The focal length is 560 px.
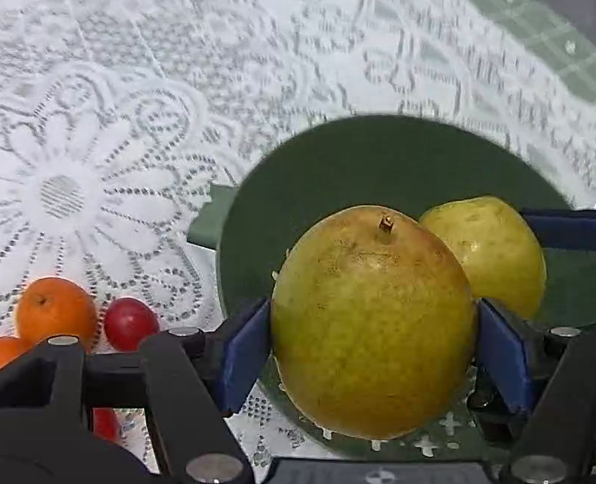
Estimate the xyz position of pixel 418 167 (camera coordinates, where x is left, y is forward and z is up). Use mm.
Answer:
(-72, 325, 44)

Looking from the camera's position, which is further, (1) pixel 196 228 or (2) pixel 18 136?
(2) pixel 18 136

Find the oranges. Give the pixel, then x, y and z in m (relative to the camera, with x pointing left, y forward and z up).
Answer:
[56, 312], at (0.125, 0.266, -0.038)

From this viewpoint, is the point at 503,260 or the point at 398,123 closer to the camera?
the point at 503,260

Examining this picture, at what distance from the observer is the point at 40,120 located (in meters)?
0.373

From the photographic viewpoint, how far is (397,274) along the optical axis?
0.410ft

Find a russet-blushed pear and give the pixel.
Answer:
(372, 323)

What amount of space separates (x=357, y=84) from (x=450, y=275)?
33.4 cm

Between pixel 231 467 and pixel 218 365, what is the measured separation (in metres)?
0.039

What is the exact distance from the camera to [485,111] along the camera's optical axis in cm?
44.3

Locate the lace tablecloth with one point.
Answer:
(81, 97)

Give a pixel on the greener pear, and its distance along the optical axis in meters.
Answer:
(496,252), 0.216 meters

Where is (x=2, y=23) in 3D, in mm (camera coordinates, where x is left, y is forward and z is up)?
(277, 426, 186)

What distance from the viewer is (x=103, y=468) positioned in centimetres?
6.3

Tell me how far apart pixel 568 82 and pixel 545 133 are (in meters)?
0.097

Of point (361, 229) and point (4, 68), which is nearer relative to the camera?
point (361, 229)

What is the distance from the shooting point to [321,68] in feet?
1.449

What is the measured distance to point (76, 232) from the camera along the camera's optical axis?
0.329 m

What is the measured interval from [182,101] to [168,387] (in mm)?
346

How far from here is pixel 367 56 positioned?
0.461 metres

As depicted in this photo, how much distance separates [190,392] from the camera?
0.086 meters
